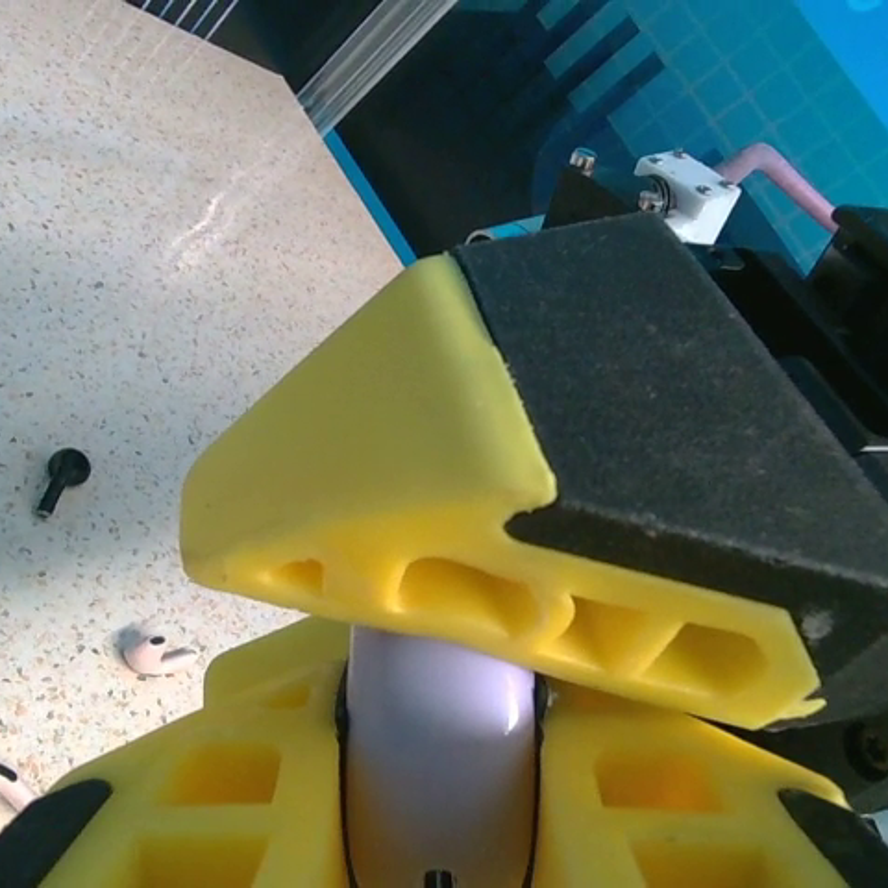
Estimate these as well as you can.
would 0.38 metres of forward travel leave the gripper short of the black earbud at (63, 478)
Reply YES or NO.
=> NO
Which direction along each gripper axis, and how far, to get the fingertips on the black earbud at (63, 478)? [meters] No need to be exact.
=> 0.15 metres to the left / 0.07 metres down / 0.18 metres forward
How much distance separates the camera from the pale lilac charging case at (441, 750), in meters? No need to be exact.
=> 0.07 metres
